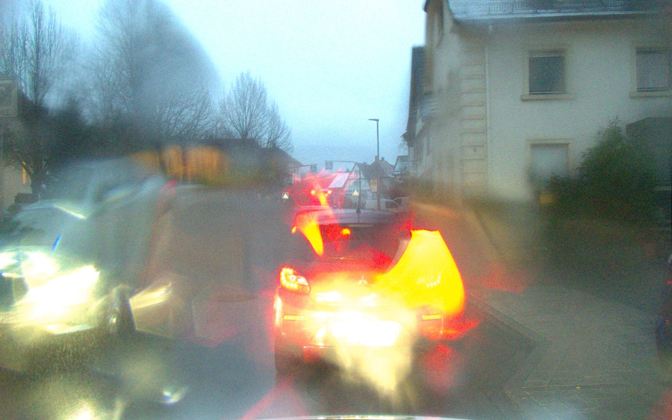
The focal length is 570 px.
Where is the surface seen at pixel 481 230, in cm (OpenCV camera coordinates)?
(362, 59, 1463)

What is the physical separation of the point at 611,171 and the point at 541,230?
2.37 metres

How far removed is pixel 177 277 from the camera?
966 centimetres

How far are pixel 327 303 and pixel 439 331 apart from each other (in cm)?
97

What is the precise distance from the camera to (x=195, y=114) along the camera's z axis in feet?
107

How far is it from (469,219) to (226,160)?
24.7 metres

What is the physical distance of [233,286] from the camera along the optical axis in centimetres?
1063

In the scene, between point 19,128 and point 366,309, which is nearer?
point 366,309

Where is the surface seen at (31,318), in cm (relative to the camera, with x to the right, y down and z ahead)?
(-330, 114, 601)

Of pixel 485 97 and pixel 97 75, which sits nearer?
pixel 485 97

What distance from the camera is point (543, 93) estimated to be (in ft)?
54.6

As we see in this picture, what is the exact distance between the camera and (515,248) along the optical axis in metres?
14.7

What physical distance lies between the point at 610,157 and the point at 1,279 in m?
13.7

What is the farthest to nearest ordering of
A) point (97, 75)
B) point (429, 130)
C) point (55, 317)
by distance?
point (429, 130) > point (97, 75) > point (55, 317)

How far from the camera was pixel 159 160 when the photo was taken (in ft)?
95.5

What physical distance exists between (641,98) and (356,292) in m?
14.9

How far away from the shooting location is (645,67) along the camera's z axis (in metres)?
16.7

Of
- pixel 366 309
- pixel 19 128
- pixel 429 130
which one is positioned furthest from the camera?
pixel 429 130

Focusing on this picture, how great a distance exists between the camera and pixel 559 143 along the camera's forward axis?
1661 centimetres

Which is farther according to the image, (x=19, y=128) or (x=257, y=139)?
(x=257, y=139)

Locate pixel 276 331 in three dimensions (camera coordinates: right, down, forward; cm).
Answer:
(-55, 102, 480)

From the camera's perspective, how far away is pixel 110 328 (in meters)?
6.49

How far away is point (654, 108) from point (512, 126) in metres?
4.10
